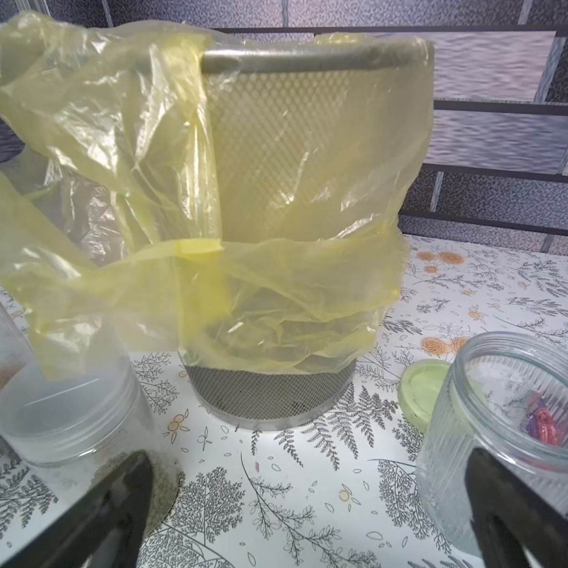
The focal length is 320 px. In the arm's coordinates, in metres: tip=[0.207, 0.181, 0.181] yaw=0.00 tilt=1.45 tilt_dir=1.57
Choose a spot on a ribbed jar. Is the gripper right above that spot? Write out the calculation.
Ribbed jar: pixel (519, 443)
Spot straight below the gripper: below the image
Offset right in the image ≈ 0.103 m
Offset up in the image ≈ 0.038 m
Image right, in the arm's axes = (cos(yaw), sin(yaw)) = (cos(0.00), sin(0.00)) = (1.000, 0.000)
Image up, in the arm's axes = (-sin(yaw), cos(yaw)) = (0.000, 1.000)
Move = offset right × image right + offset up × image up = 0.103 × (1.000, 0.000) + 0.038 × (0.000, 1.000) = (0.103, 0.038) m
Goal = tip + move = (0.207, 0.181) + (0.103, 0.038) = (0.310, 0.219) m
Length of the move = √(0.103² + 0.038²) = 0.110 m
Lined up (within 0.02 m)? 0.110 ≥ 0.02, so no
